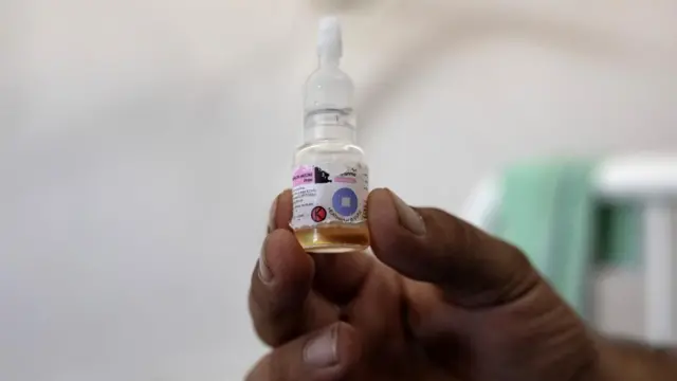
Input: How wide do my fingers need to spread to hold the small bottle at (329, 159), in cm?
Output: 1.9 cm
Input: How wide do my fingers need to spread to hold the white bottle cap at (329, 38), in cm?
Output: 0.7 cm
Input: How wide do my fingers need to spread to hold the bottle label at (329, 194)?
(A) 3.5 cm
(B) 2.1 cm
Output: (B)
Input: How far away from the viewer does the small bottle at (329, 159) sit?
(A) 20.0 cm
(B) 30.7 cm
Output: (B)
Input: How long does the white bottle cap at (329, 38) measure from end to end, in cm?
Output: 1.2 cm
Input: How far does the white bottle cap at (329, 38) lie from the point of view of this shot?
(A) 10.4 cm
(B) 32.3 cm
(C) 18.4 cm
Output: (B)
Input: How long is the small bottle at (329, 159), as best you can tell?
(A) 6.4 cm
(B) 4.2 cm
Output: (A)
